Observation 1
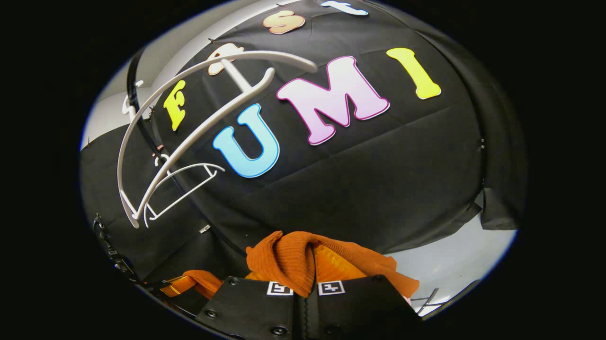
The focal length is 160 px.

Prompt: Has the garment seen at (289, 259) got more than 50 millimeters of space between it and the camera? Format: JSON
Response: {"estimate": true}

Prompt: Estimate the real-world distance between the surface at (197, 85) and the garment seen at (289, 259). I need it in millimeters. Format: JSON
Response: {"estimate_mm": 983}

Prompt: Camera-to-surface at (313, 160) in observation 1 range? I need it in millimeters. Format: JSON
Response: {"estimate_mm": 568}

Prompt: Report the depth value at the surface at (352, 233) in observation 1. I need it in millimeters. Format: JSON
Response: {"estimate_mm": 672}

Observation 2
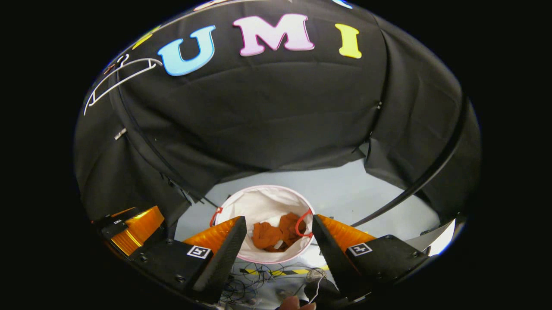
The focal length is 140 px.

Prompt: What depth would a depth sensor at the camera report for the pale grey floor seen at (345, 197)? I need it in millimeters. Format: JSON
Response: {"estimate_mm": 959}

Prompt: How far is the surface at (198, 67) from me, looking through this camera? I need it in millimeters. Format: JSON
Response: {"estimate_mm": 417}

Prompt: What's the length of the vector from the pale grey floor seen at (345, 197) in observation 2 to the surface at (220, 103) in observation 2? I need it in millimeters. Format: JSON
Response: {"estimate_mm": 1116}

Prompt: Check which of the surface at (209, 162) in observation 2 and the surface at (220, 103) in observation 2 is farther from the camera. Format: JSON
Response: {"estimate": "surface at (209, 162) in observation 2"}

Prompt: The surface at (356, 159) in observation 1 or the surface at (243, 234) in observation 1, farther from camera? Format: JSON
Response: {"estimate": "surface at (243, 234) in observation 1"}

